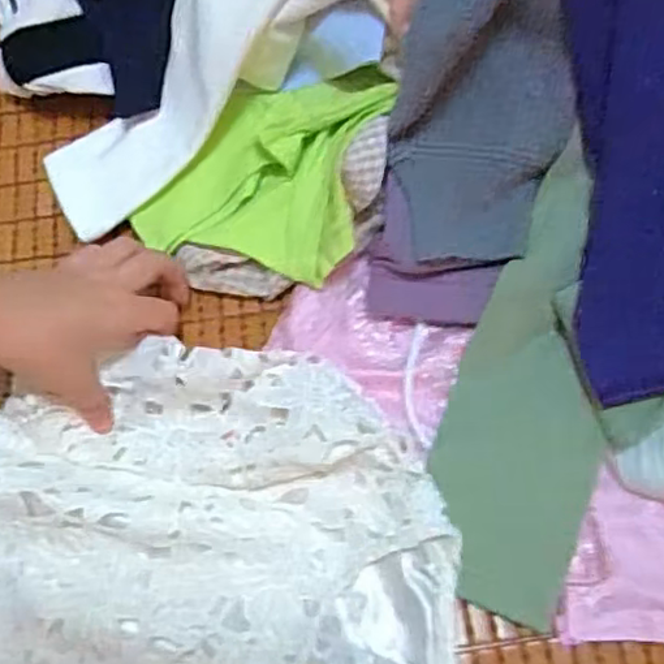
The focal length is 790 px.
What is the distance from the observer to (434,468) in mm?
492

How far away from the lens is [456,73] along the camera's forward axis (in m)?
0.461

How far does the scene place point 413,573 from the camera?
454 millimetres

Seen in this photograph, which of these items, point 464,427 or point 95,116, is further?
point 95,116

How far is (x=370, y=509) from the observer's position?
469mm

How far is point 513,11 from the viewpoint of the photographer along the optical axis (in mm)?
435

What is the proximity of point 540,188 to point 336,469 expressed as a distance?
0.687 ft

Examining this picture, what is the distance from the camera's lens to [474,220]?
0.490m

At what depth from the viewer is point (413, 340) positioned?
51.3 cm

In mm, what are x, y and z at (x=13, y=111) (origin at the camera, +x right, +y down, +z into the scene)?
(-238, -166, 598)

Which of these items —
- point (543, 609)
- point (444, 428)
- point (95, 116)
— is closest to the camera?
point (543, 609)

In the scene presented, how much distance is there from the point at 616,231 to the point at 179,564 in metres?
0.324

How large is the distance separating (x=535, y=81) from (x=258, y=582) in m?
0.332

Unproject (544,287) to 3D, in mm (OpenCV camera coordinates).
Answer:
(131, -28, 483)

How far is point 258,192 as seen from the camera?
0.533 meters

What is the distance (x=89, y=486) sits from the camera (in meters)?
0.477

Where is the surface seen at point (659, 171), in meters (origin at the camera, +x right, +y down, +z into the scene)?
(0.191, -0.094, 0.455)

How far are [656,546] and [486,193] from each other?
0.231m

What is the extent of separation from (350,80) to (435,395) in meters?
0.217

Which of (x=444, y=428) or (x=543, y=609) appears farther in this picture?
(x=444, y=428)

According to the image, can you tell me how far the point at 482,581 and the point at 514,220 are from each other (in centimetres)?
21.7

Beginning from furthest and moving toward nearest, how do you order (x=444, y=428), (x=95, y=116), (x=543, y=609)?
1. (x=95, y=116)
2. (x=444, y=428)
3. (x=543, y=609)
